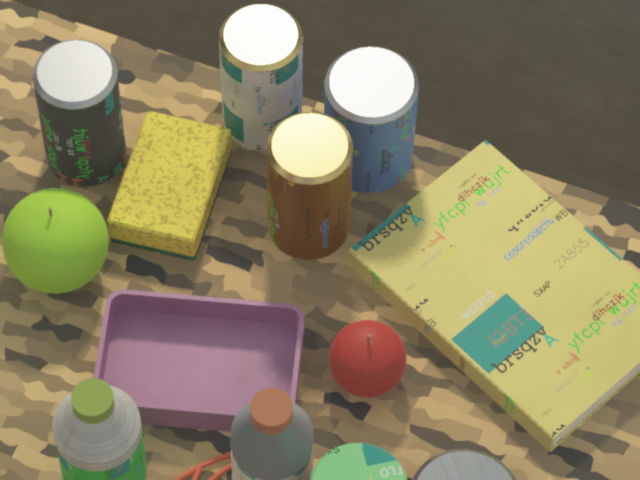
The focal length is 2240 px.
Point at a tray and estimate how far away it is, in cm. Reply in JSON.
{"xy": [197, 355], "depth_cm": 175.0}
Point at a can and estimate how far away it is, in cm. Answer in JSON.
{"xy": [259, 72], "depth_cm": 175.0}
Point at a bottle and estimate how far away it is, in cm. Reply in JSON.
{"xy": [271, 439], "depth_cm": 158.0}
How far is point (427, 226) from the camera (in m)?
1.79
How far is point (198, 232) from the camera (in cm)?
178.1
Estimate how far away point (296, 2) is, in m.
2.40
